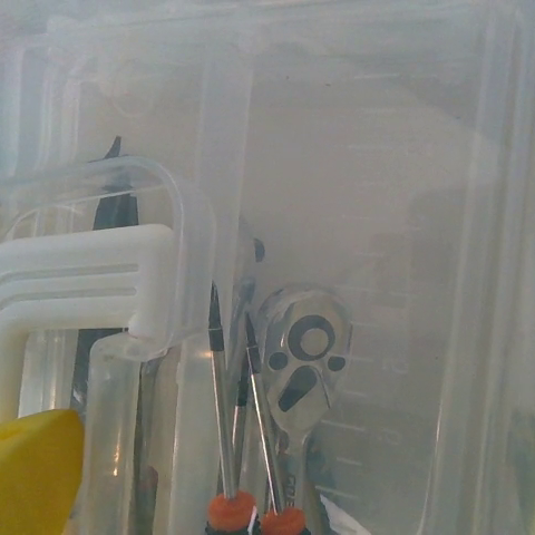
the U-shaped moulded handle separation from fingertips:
5.5 centimeters
